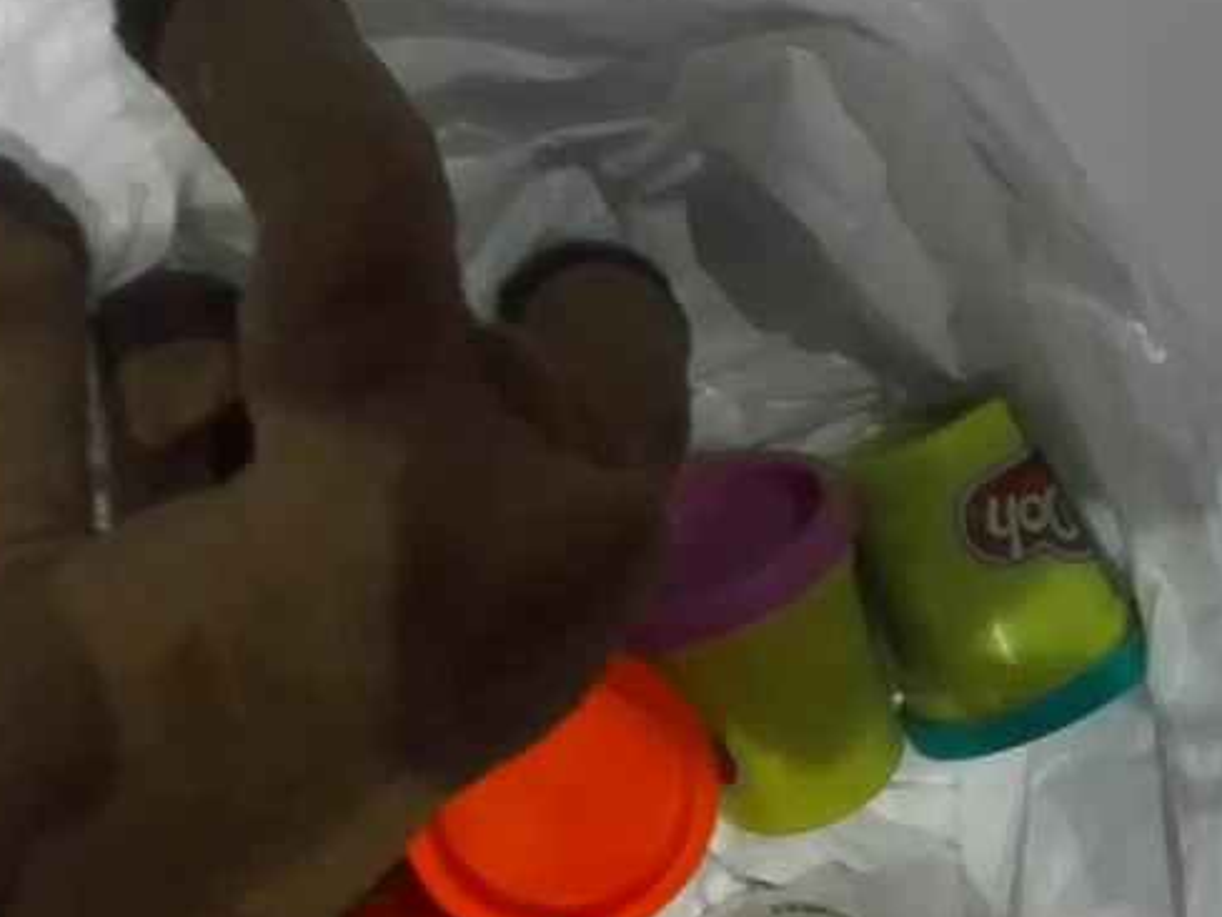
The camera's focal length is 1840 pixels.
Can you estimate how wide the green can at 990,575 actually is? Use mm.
41 mm
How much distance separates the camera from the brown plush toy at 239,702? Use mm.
202 mm
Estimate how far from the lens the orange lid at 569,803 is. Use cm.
29.1 cm
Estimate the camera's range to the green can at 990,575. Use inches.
12.3 in
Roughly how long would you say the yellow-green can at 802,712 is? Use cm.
6.8 cm
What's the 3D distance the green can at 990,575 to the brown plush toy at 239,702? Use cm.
14.8 cm
